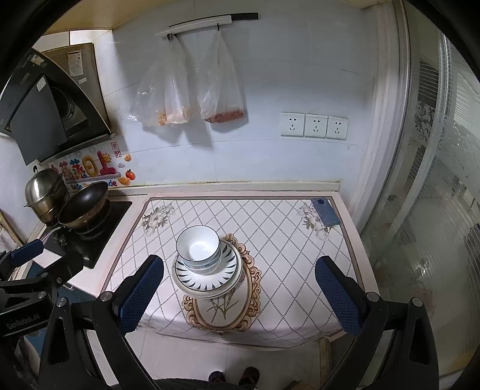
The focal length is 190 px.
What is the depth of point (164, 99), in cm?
51.5
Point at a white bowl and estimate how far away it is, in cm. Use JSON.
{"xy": [199, 243], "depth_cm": 51.8}
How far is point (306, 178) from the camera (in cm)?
76.6
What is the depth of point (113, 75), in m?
0.48
